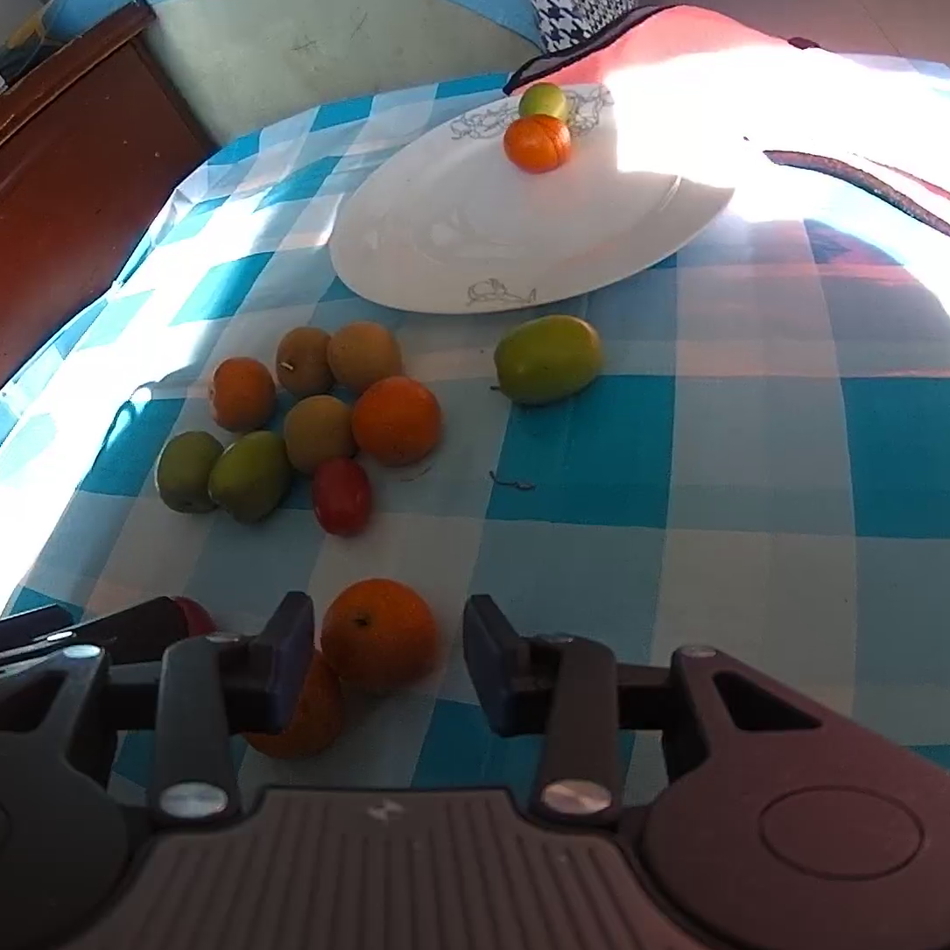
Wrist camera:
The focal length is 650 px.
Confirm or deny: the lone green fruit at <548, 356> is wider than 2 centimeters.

yes

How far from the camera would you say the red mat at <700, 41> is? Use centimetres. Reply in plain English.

28.5 centimeters, roughly.

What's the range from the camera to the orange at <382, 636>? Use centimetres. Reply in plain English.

Depth: 16.7 centimeters.

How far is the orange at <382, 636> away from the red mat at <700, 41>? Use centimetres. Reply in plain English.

Roughly 35.8 centimeters in a straight line.

